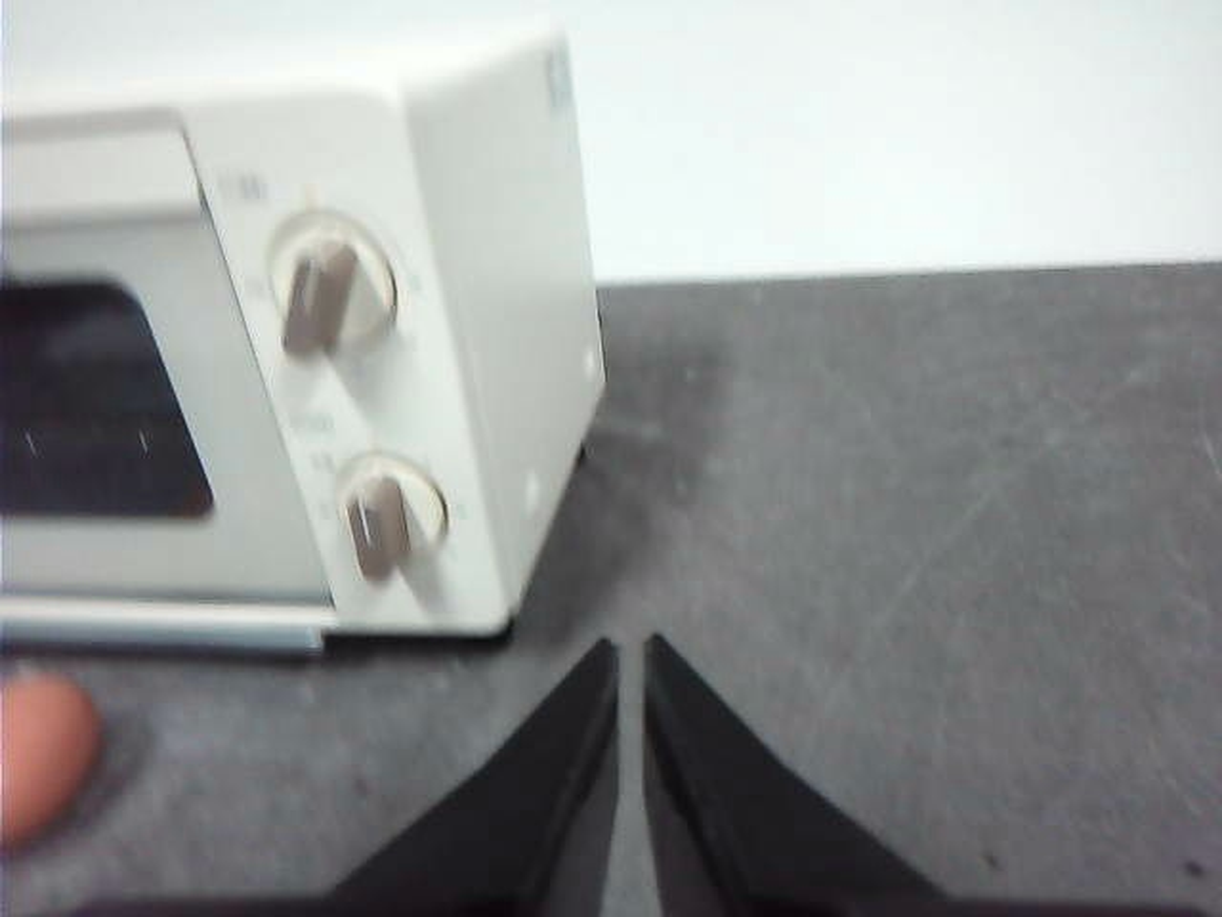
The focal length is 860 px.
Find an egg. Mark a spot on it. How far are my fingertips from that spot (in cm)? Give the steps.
Where the fingertips would meet: pixel (633, 662), depth ≈ 12.3 cm
Egg: pixel (48, 717), depth ≈ 27.6 cm
Ahead = object depth - fingertip depth = 27.6 - 12.3 = 15.3 cm
Right of the fingertips ≈ -18.6 cm
Down from the fingertips ≈ 5.4 cm
Distance = √(ahead² + right² + down²) = √(15.3² + (-18.6)² + 5.4²) = 24.7 cm
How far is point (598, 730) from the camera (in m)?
0.093
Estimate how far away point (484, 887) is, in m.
0.067
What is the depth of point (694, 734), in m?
0.090
